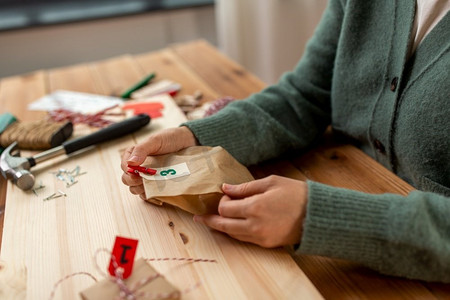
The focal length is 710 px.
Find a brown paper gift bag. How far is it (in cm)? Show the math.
Position in the image: (193, 178)
Edge pixels: (144, 185), (248, 171)
Span in the image = sqrt((248 - 144)^2 + (185 - 171)^2) = 105 px
True span: about 13.7 cm
Distance from the camera = focal length * true span / span in the image = 710 * 13.7 / 105 = 92.6 cm
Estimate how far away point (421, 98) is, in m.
0.93
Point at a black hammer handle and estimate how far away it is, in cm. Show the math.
Position in the image: (93, 138)
Edge pixels: (28, 161), (149, 118)
Span in the image = sqrt((149 - 28)^2 + (161 - 118)^2) = 128 px
True span: about 20.4 cm
Distance from the camera = focal length * true span / span in the image = 710 * 20.4 / 128 = 113.2 cm
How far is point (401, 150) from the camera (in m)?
0.97
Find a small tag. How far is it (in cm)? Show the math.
Position in the image: (169, 172)
Edge pixels: (141, 176), (188, 169)
Span in the image = sqrt((188 - 141)^2 + (176 - 169)^2) = 48 px
True span: about 6.3 cm
Distance from the camera = focal length * true span / span in the image = 710 * 6.3 / 48 = 93.2 cm
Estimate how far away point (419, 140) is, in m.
0.94
